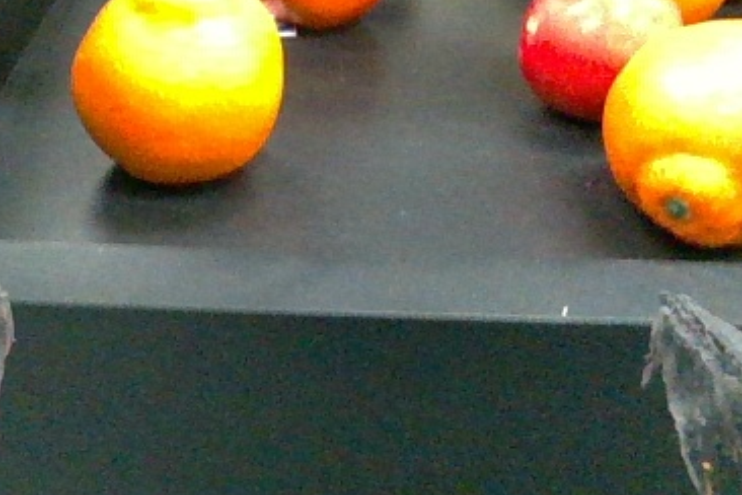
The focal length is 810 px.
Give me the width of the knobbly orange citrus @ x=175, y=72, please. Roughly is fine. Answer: 9 cm or so.
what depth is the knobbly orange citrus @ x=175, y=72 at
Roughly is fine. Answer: 31 cm, roughly.
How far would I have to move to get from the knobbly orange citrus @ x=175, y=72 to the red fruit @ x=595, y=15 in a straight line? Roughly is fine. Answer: Just about 20 cm.
